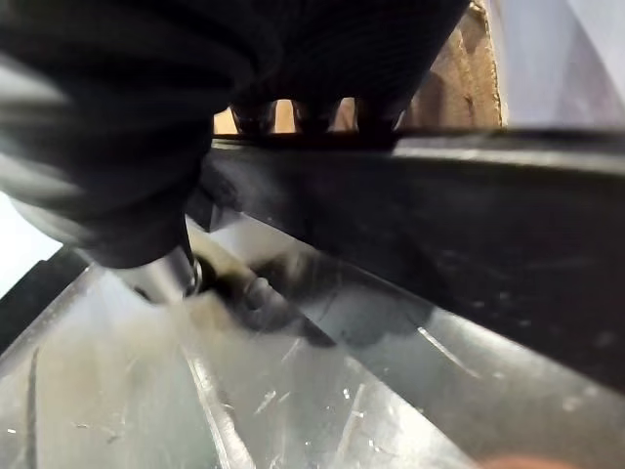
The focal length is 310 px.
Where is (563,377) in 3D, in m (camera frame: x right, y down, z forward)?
(0.061, 0.029, 0.070)

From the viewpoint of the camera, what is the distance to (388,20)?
0.199ft

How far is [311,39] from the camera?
64 millimetres

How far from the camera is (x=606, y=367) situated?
0.218 feet

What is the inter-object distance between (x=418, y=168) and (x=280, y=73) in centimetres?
3.9

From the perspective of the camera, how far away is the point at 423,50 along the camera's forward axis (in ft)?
0.225

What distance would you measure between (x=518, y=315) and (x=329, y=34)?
0.256ft

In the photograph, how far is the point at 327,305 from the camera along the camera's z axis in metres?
0.102

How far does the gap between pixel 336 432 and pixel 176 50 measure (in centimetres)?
8.7

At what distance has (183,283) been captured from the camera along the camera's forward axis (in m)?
0.099

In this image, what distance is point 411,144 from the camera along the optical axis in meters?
0.066

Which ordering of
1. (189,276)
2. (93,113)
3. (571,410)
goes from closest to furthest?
(93,113) < (571,410) < (189,276)

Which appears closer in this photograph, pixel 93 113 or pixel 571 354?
pixel 93 113

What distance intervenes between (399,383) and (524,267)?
41mm

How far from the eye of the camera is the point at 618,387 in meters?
0.065

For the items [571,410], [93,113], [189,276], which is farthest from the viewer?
[189,276]

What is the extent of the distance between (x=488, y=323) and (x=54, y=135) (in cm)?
10.4

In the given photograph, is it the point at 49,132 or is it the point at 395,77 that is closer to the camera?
the point at 49,132

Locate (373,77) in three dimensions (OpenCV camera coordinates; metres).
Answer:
(0.018, -0.042, 0.075)

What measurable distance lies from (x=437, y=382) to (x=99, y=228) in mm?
88

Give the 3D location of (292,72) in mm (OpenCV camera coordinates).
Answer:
(-1, -41, 72)

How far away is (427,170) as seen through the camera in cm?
6.6
